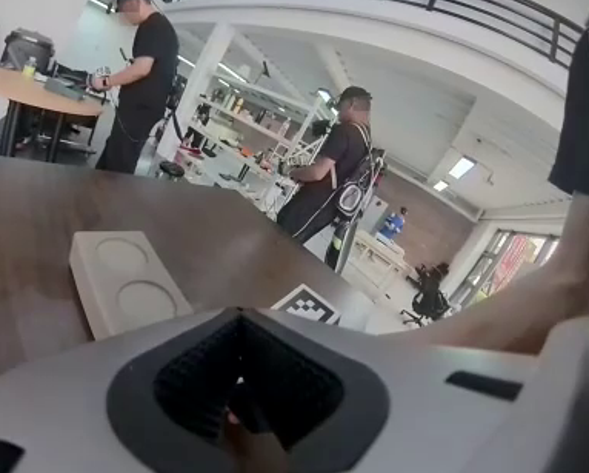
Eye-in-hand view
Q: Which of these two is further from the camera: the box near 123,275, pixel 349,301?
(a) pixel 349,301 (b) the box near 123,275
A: (a)
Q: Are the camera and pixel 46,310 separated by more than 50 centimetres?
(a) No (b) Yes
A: (a)
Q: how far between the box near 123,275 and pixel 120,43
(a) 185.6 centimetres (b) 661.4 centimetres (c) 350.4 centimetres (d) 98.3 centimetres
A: (b)
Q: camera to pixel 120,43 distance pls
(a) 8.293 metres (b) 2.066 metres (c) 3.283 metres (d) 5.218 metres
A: (c)
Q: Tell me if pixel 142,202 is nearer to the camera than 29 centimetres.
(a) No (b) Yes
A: (a)
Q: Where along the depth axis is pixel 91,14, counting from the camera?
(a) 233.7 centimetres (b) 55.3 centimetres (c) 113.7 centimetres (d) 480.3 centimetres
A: (a)
